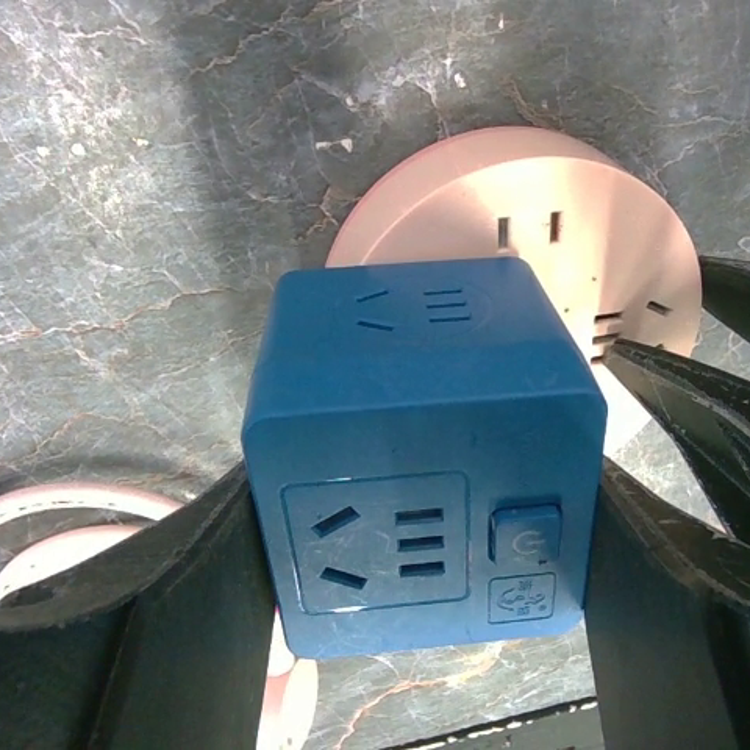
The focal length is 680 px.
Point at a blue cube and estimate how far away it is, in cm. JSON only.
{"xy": [422, 433], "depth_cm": 10.7}
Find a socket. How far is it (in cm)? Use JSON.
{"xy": [510, 191], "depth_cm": 15.0}
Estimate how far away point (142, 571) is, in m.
0.083
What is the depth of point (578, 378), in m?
0.108
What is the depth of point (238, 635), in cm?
10.5
